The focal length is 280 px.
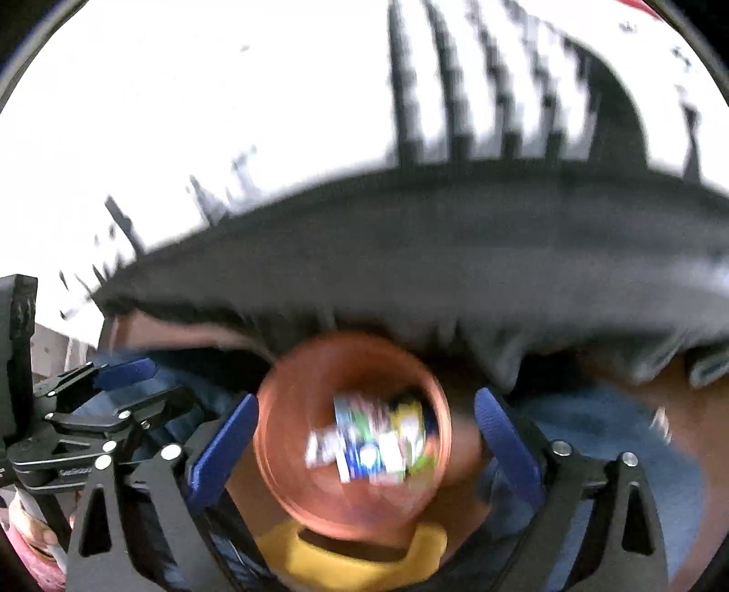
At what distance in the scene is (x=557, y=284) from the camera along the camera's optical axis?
12.4cm

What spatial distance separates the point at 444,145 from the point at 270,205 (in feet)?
0.215

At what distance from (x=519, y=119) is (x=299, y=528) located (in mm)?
559

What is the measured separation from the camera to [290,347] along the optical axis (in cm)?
35.8

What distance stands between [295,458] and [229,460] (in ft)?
1.091

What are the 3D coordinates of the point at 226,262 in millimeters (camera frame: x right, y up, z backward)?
(-88, 34, -158)

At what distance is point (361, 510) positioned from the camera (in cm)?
33.0

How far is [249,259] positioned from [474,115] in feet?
0.447

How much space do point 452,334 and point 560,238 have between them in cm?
15.0

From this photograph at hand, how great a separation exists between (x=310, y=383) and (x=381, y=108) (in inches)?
14.53

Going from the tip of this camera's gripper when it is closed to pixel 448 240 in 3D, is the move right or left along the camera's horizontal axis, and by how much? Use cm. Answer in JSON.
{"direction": "right", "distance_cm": 3.3}

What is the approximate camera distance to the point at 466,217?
0.095 meters

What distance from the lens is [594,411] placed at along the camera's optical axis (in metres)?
0.194

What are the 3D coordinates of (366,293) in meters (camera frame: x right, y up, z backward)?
(-0.001, 0.015, -0.180)

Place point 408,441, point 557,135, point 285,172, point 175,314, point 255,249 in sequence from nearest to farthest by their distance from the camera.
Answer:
point 557,135
point 285,172
point 255,249
point 175,314
point 408,441

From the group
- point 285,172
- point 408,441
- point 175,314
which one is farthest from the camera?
point 408,441

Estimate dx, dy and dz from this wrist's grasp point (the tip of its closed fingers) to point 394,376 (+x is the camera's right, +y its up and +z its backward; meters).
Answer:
(0.044, -0.059, -0.314)

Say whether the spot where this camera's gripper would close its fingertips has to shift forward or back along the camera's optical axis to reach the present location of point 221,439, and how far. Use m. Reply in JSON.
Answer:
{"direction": "back", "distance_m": 0.054}

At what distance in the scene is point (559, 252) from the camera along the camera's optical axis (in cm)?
10.0

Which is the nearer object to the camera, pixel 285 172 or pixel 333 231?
pixel 285 172

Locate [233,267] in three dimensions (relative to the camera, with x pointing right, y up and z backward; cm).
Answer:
(-8.8, 3.3, -16.7)

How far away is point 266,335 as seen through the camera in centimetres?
30.5

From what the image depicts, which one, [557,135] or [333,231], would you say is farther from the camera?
[333,231]

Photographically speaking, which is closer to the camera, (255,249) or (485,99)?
(485,99)

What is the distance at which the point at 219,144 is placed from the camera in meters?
0.095

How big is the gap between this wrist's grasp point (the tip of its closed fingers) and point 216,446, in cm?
7.5

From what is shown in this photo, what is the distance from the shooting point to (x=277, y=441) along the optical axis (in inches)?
13.41
